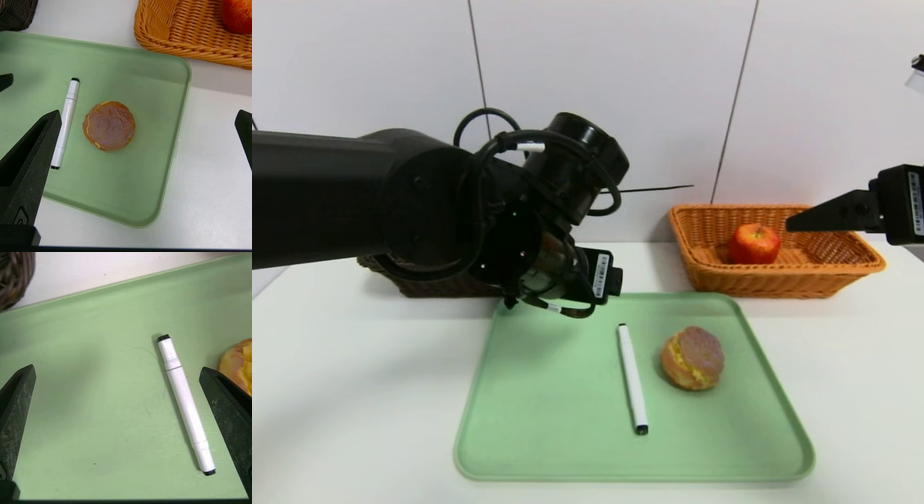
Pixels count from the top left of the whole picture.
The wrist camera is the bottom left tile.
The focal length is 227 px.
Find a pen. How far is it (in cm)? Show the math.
Position in the image: (185, 402)
Opposite edges: (162, 336), (210, 474)
Apparent size = sqrt((210 - 162)**2 + (474 - 336)**2) = 146 px
True size ~ 15.3 cm
Depth = focal length * true size / apparent size = 227 * 15.3 / 146 = 23.8 cm
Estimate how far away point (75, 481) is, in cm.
24.2
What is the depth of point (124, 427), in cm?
24.6
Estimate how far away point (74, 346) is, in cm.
25.2
